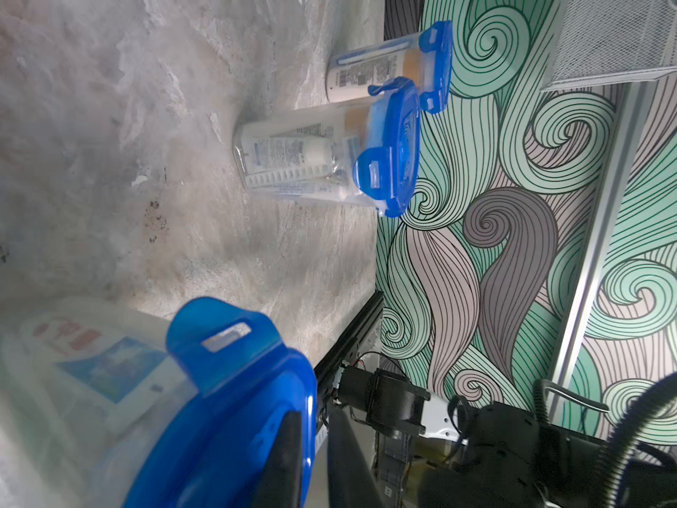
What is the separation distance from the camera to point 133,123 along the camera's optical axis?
0.564 ft

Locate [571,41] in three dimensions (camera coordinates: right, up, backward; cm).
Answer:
(34.5, 29.7, -46.7)

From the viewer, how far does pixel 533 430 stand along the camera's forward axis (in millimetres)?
264

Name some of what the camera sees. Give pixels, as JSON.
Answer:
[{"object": "blue-and-white packet", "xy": [109, 369]}]

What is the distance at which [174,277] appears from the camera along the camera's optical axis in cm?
20.7

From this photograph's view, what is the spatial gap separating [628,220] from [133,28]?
0.769 m

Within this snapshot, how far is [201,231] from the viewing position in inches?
8.87

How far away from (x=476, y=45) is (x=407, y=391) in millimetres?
613

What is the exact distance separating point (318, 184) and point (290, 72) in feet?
0.534

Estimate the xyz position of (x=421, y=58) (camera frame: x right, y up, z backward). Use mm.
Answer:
(89, 200, -324)

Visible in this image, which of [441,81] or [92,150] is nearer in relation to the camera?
[92,150]

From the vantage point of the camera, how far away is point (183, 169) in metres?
0.206

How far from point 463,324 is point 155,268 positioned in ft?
2.334

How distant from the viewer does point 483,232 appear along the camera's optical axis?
66.3cm

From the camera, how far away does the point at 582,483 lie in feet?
0.716

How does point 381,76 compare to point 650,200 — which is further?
point 650,200

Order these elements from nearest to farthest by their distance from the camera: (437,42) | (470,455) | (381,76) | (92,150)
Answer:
(92,150) < (470,455) < (437,42) < (381,76)

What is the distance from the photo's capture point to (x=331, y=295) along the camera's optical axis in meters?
0.470
